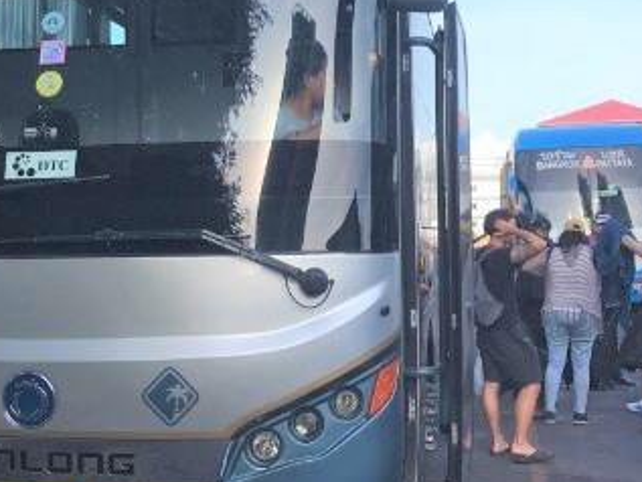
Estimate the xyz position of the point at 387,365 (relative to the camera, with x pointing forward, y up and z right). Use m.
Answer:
(3.69, -0.42, 0.22)

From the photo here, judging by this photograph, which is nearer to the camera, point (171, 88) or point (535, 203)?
point (171, 88)

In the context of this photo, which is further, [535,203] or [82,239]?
[535,203]

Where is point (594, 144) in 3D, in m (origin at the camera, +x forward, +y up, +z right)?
(16.76, 1.48, 4.19)

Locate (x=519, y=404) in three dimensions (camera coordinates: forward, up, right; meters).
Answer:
(7.28, -1.07, 1.31)

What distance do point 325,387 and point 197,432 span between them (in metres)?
0.43

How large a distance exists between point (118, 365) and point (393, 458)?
976 millimetres

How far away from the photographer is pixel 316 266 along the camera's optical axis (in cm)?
355

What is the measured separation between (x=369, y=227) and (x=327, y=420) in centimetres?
65

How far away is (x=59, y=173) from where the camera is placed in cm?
367

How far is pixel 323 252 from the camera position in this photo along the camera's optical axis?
3.57m

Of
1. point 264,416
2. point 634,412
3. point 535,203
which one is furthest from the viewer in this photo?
point 535,203

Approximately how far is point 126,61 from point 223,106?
39 centimetres

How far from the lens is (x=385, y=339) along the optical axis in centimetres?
366

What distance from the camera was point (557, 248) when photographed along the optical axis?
856cm

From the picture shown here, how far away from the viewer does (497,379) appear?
7.28 meters

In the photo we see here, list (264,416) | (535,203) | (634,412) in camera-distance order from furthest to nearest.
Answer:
(535,203) → (634,412) → (264,416)

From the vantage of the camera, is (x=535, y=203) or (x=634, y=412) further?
(x=535, y=203)

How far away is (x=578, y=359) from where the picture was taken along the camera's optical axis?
858 centimetres

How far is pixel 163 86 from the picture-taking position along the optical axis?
3.70 m

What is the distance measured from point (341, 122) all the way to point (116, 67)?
31.8 inches

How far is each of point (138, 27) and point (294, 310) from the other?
3.73 feet

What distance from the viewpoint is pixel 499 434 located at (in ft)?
24.8
